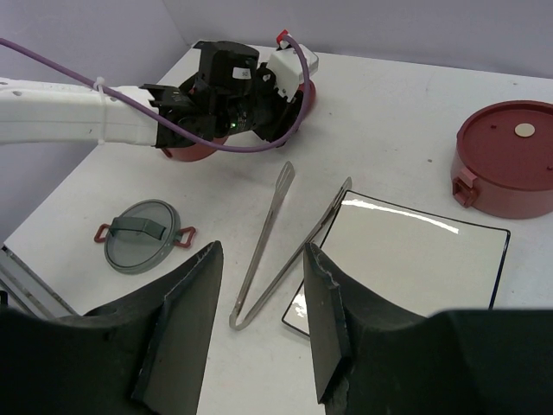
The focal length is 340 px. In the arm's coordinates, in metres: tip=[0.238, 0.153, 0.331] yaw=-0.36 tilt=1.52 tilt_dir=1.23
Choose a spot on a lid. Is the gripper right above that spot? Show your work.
Lid: at (505, 140)
Going straight down, the gripper lands at: (348, 379)
Offset right in the picture ≈ 0.240 m
Offset up in the picture ≈ 0.258 m
Picture right, in the arm's axes = (cos(yaw), sin(yaw)) = (cos(-0.36), sin(-0.36)) = (0.936, -0.352)
Picture up, in the arm's axes = (-sin(yaw), cos(yaw)) = (0.352, 0.936)
Move = offset right × picture right + offset up × picture up = 0.240 × (0.936, -0.352) + 0.258 × (0.352, 0.936) = (0.315, 0.157) m
Target = tip + move = (0.238, 0.153) + (0.315, 0.157) = (0.553, 0.310) m
Length of the move = √(0.315² + 0.157²) = 0.352 m
Lined up (within 0.02 m)? 0.352 ≥ 0.02, so no
